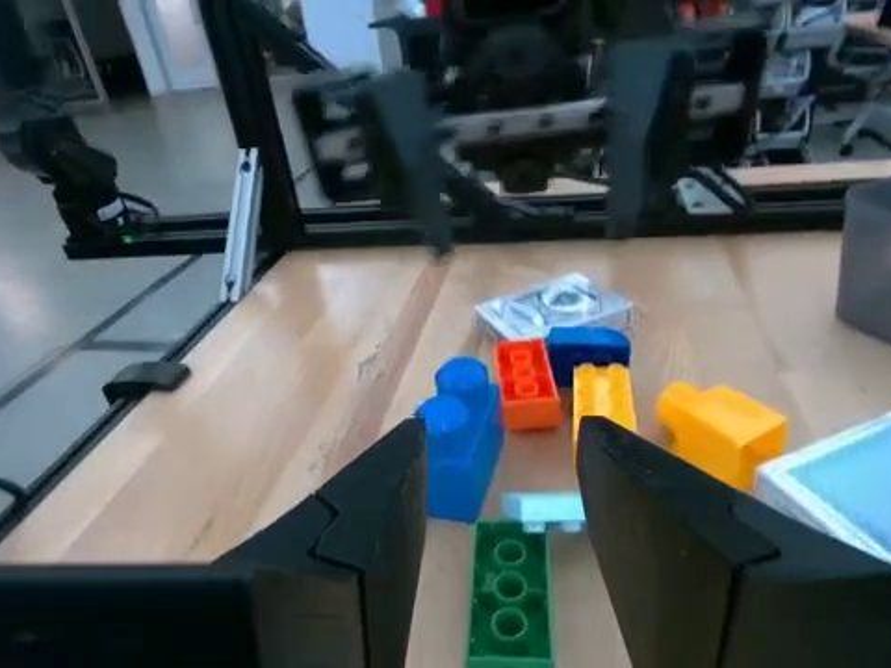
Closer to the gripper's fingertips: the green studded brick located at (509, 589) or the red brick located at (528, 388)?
The green studded brick
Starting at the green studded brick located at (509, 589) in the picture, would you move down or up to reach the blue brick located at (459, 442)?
Up
